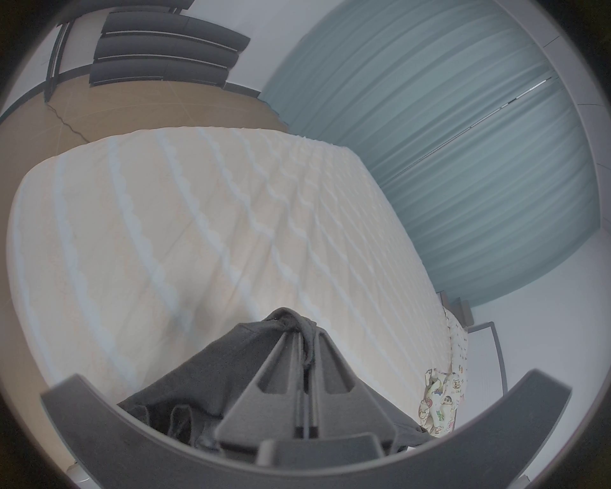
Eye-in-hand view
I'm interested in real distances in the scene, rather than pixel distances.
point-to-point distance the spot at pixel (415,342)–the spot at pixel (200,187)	0.738 m
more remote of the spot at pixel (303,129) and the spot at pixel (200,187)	the spot at pixel (303,129)
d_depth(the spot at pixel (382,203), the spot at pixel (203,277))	0.729 m
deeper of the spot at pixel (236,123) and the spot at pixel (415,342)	the spot at pixel (236,123)
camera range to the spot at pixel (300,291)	0.243 m
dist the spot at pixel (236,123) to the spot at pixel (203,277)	1.394 m
